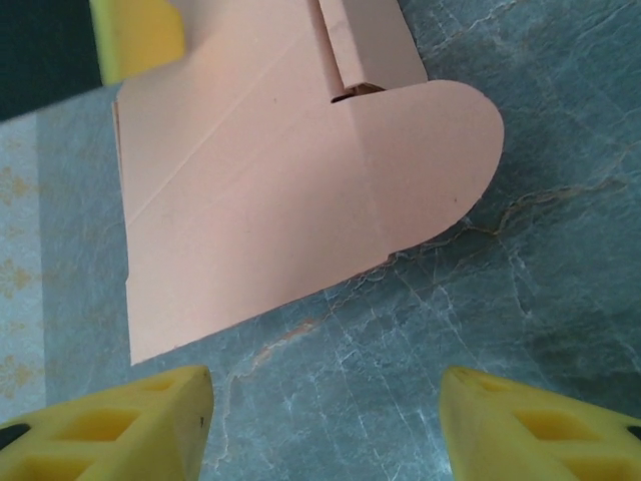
Prompt: Can you tell how far the grey marbled tabletop at (531, 291) is from the camera, in centimetres?
Response: ~10.2 cm

Prompt: So how far is pixel (132, 162) from the salmon-orange thin cardboard paper box at (260, 191), in centimetres?
Response: ~10.8 cm

Prompt: What's the camera's distance to the salmon-orange thin cardboard paper box at (260, 191), in centimetres?
Response: ~10.7 cm

Prompt: pixel (524, 460) vs pixel (132, 162), which is further away
Response: Pixel (132, 162)

Prompt: How far into the scene is pixel (361, 285), counting from the camera, in centimetres?
Response: ~14.3 cm

Prompt: Please report the distance between the lens and pixel (595, 53). In centimetres, please.
Response: ~9.2 cm

Prompt: Estimate the true distance between the grey marbled tabletop at (531, 291) and pixel (595, 53). In centimetres, please.
Response: ~5.9 cm

